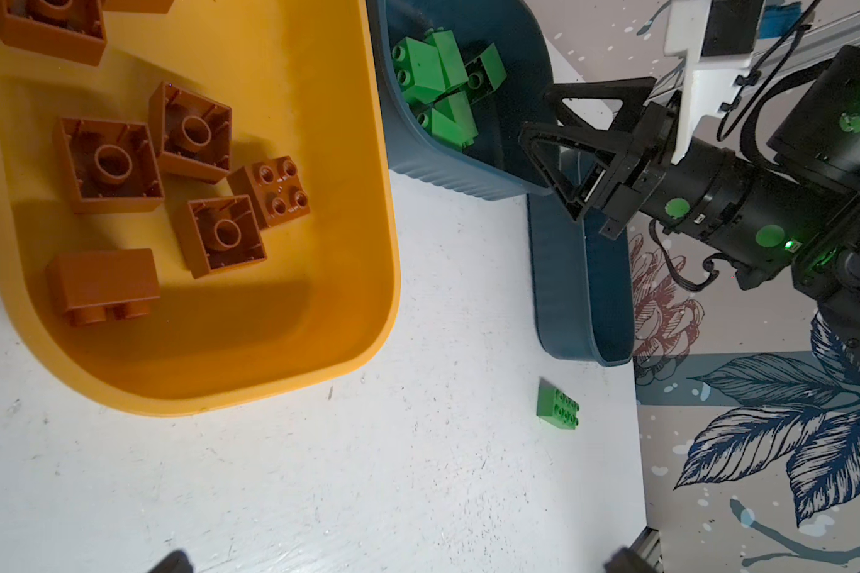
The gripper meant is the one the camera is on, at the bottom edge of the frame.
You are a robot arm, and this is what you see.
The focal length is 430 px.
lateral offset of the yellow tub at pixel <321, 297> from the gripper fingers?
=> It comes to 0.045 m to the left.
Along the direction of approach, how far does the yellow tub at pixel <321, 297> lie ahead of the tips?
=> About 0.180 m along the axis.
